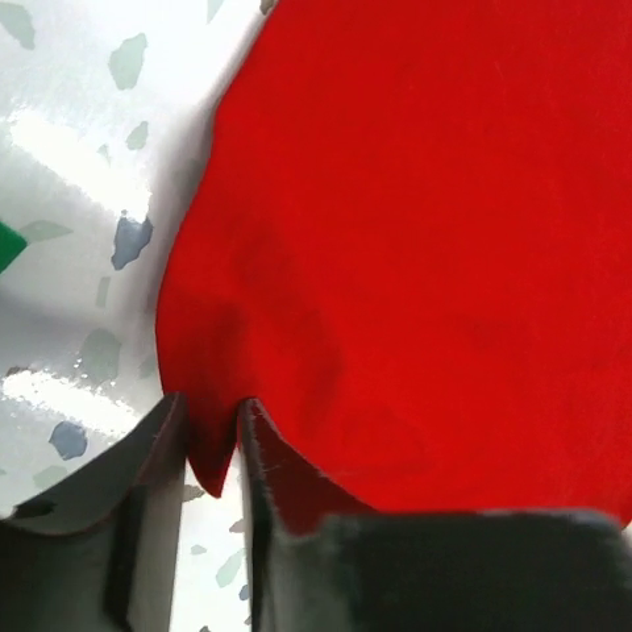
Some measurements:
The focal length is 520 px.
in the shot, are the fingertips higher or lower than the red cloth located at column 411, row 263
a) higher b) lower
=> b)
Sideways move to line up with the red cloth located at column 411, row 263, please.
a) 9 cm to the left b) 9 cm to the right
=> b)
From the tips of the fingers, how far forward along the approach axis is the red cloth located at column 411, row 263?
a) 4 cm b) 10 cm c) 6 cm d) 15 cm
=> b)
